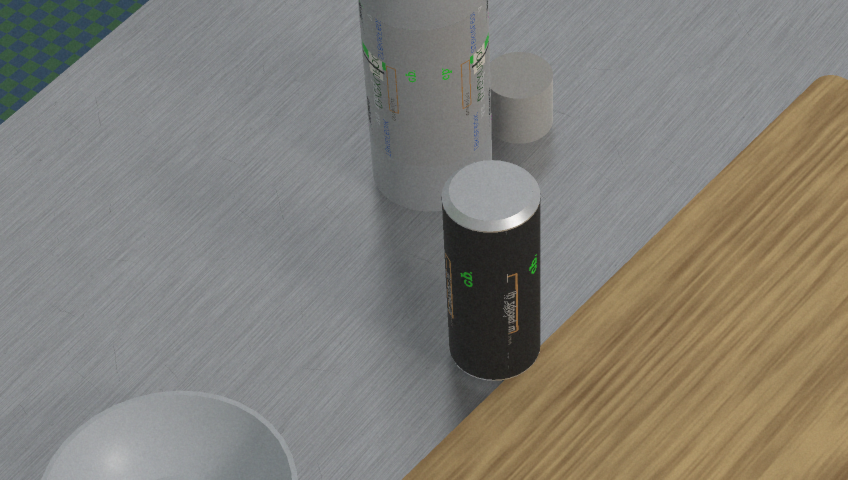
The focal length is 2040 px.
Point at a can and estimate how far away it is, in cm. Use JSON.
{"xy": [493, 268], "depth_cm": 110.1}
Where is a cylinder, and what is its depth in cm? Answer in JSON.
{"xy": [521, 97], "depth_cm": 128.0}
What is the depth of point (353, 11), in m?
1.40
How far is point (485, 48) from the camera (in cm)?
120.4
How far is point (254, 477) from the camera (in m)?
1.12
